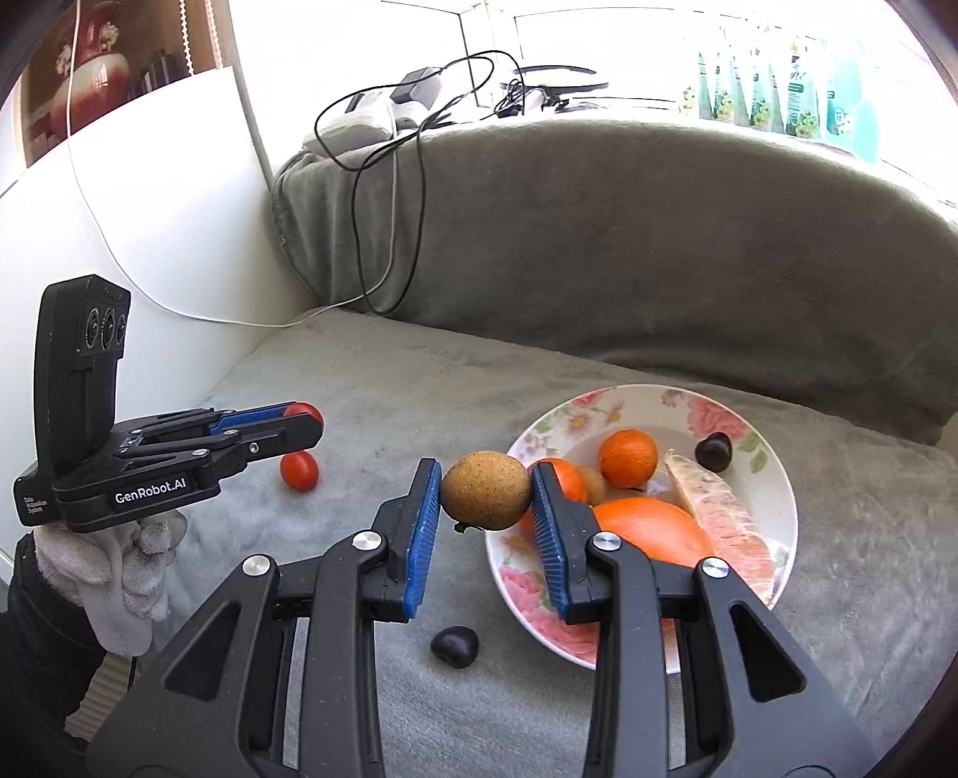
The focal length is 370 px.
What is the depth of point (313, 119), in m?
0.398
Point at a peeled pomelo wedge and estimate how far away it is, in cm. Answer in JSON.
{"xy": [703, 492], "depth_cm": 16.7}
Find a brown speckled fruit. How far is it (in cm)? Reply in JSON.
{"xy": [487, 490], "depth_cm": 10.8}
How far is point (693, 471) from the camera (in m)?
0.180
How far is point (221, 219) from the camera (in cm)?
34.8
